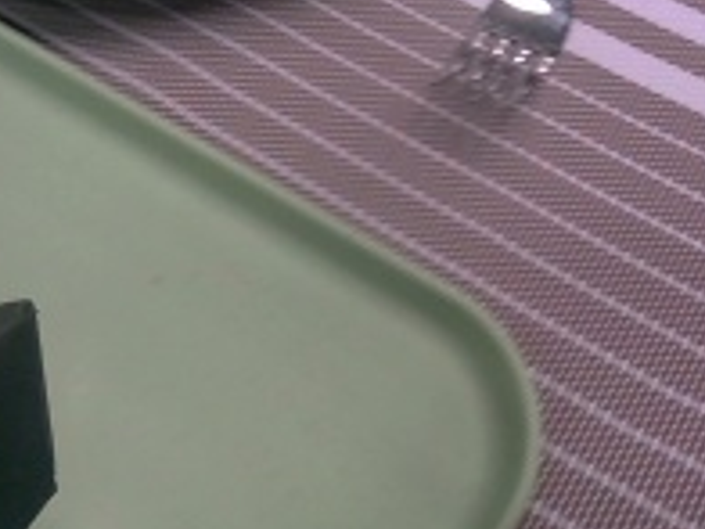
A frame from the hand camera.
### Which of the spot at pixel x=34, y=437 or the spot at pixel x=296, y=476 is the shorter distance from the camera? Format: JSON
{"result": "spot at pixel x=34, y=437"}

### i need the depth for the spot at pixel x=516, y=358
Measure in millimetres. A rough figure will do. Format: JSON
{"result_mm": 157}

### Quick one: depth of the spot at pixel x=555, y=278? Measure in millimetres. A rough figure will do. Format: JSON
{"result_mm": 181}

### Measure the spot at pixel x=375, y=127 to the spot at pixel x=26, y=494, straight line. Measure in millimetres. A rough figure will do. Format: JSON
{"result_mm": 136}

### What's the 3D distance the spot at pixel x=296, y=476 to the spot at pixel x=329, y=390? Measure in millimetres. A rough figure will do. Format: JSON
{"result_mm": 19}

### Looking at this photo, is the spot at pixel x=26, y=494 farther from the camera than the spot at pixel x=329, y=390? Format: JSON
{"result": false}

